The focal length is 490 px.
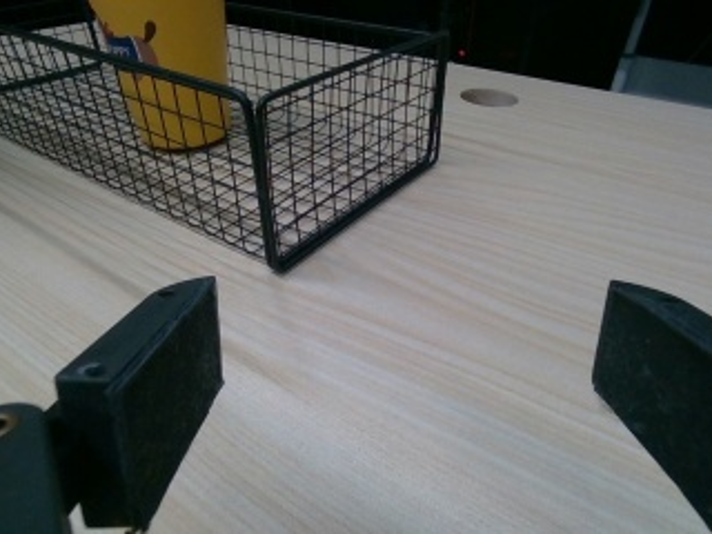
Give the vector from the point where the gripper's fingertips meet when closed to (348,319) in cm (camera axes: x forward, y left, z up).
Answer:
(8.0, 1.3, -1.4)

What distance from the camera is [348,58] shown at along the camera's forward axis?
497 millimetres

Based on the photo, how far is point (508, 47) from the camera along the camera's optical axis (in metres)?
1.670

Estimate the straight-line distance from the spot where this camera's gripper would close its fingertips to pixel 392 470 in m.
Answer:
0.061

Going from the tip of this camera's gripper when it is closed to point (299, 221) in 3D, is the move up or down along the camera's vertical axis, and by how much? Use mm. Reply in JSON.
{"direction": "up", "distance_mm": 30}

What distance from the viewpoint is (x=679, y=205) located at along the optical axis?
10.53 inches

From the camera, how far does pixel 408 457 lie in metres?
0.146

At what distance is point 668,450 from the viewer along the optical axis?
7.5 centimetres

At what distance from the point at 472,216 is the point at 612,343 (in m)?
0.176

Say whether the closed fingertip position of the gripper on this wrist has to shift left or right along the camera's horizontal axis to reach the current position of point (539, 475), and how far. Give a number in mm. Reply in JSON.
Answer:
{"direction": "right", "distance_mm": 44}

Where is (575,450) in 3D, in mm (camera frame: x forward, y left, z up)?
(147, -67, -56)

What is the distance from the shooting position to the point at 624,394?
83 mm

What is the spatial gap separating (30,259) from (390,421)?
0.598ft

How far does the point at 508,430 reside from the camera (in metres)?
0.153

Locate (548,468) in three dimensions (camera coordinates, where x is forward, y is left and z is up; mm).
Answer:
(143, -57, -60)

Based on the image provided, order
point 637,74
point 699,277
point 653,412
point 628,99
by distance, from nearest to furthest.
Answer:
point 653,412, point 699,277, point 628,99, point 637,74

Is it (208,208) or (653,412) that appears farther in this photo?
(208,208)

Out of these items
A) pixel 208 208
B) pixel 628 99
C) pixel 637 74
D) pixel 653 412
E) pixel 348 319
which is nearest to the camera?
pixel 653 412

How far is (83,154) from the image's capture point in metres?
0.310

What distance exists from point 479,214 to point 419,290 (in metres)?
0.074

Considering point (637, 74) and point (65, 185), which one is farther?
point (637, 74)

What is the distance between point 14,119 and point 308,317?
30.9cm

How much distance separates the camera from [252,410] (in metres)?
0.158

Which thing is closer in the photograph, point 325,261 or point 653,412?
point 653,412

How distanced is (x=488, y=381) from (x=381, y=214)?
11.6cm

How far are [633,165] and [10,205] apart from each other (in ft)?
1.207

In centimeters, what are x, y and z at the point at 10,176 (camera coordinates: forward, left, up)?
(28.6, 20.5, 5.3)
